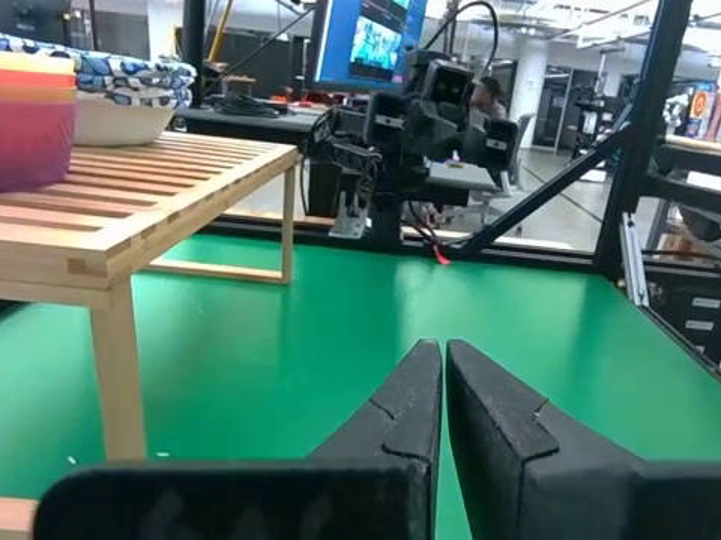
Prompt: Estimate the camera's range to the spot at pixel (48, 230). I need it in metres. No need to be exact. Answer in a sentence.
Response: It's about 0.23 m away.

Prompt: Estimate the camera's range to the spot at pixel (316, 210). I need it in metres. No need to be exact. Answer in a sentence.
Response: It's about 1.19 m away.

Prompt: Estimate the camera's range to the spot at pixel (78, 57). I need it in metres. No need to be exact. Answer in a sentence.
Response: It's about 0.37 m away.

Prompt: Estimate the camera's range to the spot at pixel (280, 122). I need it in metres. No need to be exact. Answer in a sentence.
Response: It's about 1.22 m away.

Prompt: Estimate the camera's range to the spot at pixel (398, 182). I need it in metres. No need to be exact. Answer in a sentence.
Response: It's about 0.75 m away.

